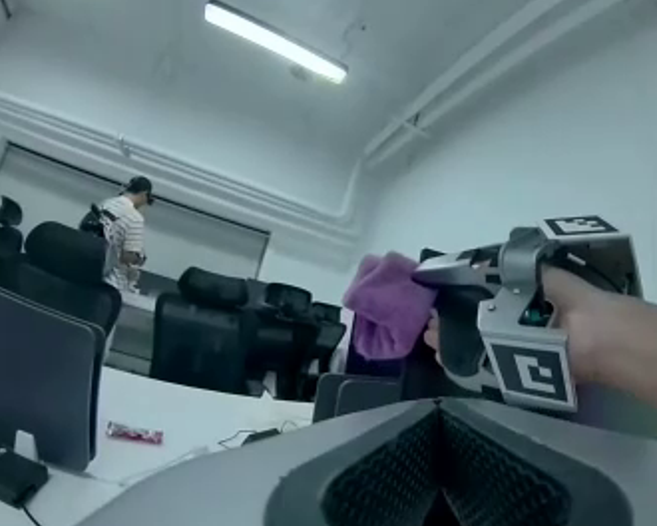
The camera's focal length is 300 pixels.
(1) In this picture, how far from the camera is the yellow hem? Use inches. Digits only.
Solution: Yellow hem not visible.
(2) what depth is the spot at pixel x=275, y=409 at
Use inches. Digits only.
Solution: 33.2
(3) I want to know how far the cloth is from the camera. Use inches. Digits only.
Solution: 10.6
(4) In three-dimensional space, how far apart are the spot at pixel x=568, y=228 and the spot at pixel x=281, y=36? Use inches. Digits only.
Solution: 97.2
